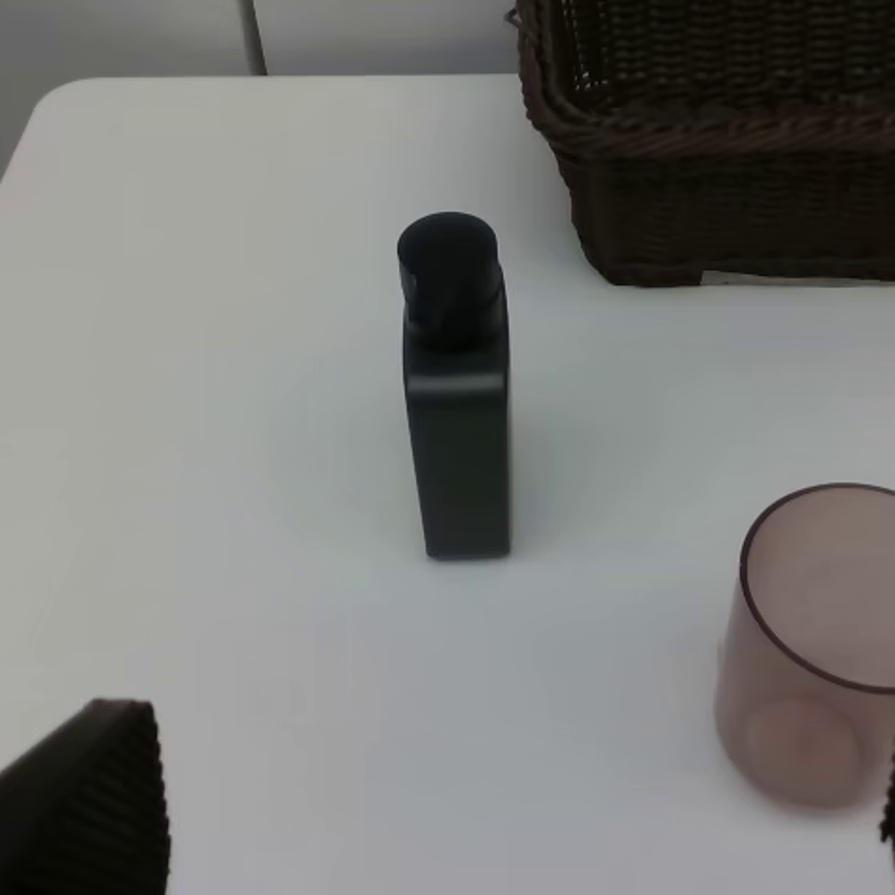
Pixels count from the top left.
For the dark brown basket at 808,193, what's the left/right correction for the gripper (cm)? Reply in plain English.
Approximately 13 cm to the right.
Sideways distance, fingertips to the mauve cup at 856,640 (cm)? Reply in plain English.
I'd say 11 cm to the right.
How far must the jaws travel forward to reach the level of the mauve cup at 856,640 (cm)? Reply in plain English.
About 21 cm along the axis.
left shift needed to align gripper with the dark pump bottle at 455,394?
Yes.
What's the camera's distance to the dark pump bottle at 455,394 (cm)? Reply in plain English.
Close to 35 cm.
